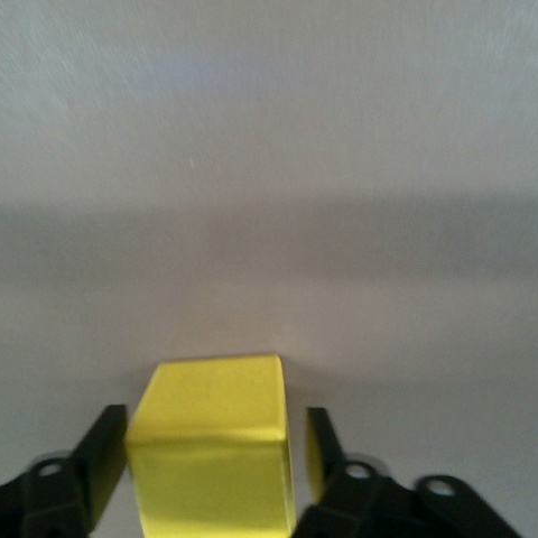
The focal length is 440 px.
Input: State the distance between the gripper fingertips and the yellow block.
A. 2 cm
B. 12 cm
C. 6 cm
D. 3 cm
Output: D
